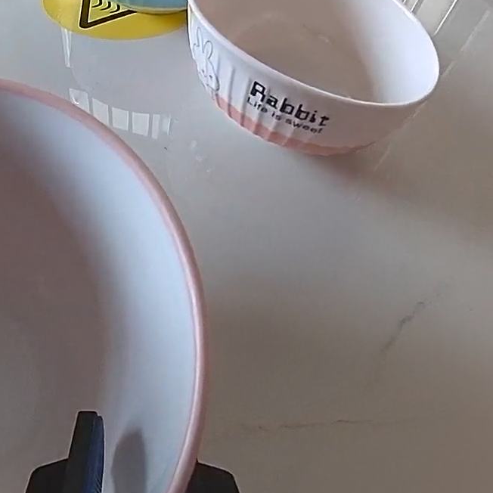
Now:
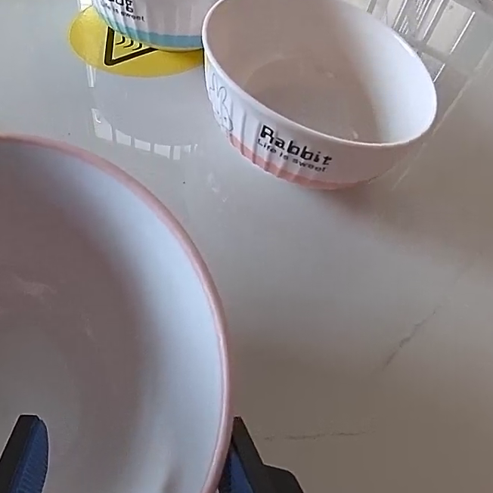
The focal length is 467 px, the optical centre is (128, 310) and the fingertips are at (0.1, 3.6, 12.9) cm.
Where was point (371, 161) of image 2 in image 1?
[371, 123]
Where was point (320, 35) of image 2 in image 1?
out of view
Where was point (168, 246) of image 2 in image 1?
[142, 204]
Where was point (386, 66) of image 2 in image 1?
[381, 27]
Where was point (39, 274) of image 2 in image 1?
out of view
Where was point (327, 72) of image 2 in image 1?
[321, 35]
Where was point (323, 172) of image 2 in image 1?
[319, 134]
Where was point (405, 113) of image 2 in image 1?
[404, 75]
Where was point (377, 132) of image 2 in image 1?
[374, 97]
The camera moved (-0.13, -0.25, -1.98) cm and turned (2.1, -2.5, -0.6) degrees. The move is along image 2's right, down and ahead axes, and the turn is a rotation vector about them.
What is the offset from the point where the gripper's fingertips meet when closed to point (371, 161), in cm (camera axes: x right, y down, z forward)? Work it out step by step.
Same point in image 1: (371, 123)
Lens distortion: too large to triangulate
Estimated depth ≈ 16.4 cm
Right of the camera ≈ 9.9 cm
Down from the camera ≈ -6.0 cm
Offset = (right, down, depth) - fingertips = (9.9, -6.0, 16.4) - (0.1, 3.6, 12.9) = (9.8, -9.6, 3.5) cm
Between the fingers? no
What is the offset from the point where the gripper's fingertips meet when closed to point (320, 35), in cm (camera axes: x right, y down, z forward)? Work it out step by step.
Same point in image 1: out of view, so can't triangulate
Estimated depth ≈ 20.7 cm
Right of the camera ≈ 10.5 cm
Down from the camera ≈ -15.0 cm
Offset = (right, down, depth) - fingertips = (10.5, -15.0, 20.7) - (0.1, 3.6, 12.9) = (10.4, -18.6, 7.8) cm
Between the fingers? no
